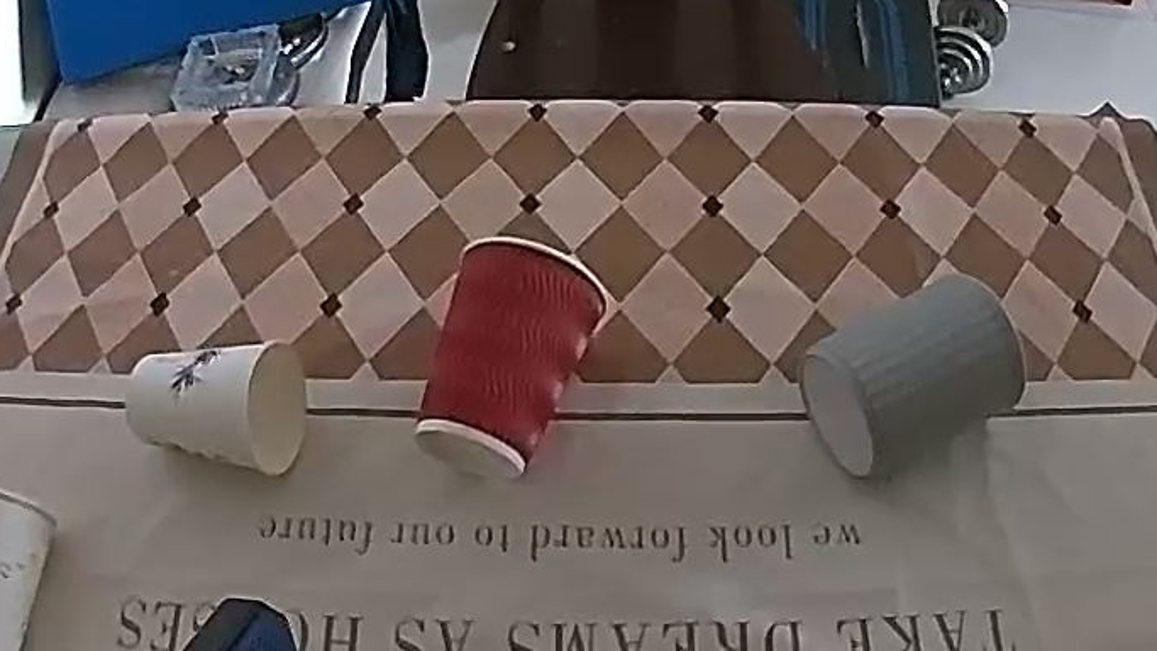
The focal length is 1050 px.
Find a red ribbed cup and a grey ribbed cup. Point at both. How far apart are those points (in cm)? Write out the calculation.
Red ribbed cup: at (525, 311), depth ≈ 54.6 cm
Grey ribbed cup: at (902, 378), depth ≈ 53.6 cm
Offset across the image ≈ 20.0 cm
Depth offset = 54.6 − 53.6 = 1.0 cm
Distance = √(offset across the image² + depth offset²) = √(20.0² + 1.0²) = 20.0 cm
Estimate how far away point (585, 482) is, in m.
0.571
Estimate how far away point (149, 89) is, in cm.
112.5
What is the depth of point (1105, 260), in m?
0.702
